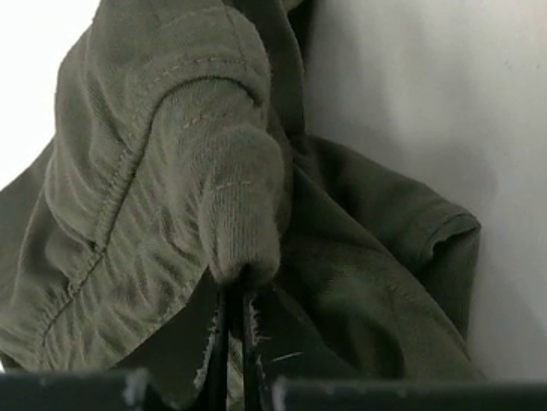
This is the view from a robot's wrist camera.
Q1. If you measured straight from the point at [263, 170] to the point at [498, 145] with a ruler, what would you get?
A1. approx 8.1 cm

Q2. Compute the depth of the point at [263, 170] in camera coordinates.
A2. 13.8 cm.

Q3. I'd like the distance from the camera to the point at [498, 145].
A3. Around 18.0 cm.

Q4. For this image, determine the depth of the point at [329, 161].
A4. I'd estimate 20.1 cm.

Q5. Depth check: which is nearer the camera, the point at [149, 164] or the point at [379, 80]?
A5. The point at [149, 164], I think.

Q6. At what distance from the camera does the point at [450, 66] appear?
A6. Around 18.8 cm.

